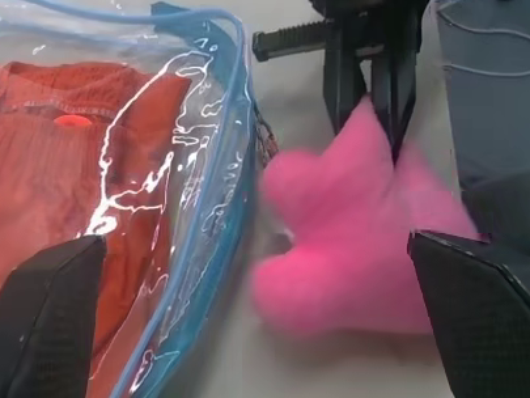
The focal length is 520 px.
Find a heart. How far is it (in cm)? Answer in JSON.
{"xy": [357, 227], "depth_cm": 19.2}
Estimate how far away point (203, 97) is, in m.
0.256
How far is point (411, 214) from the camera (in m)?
0.196
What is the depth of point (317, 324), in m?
0.194
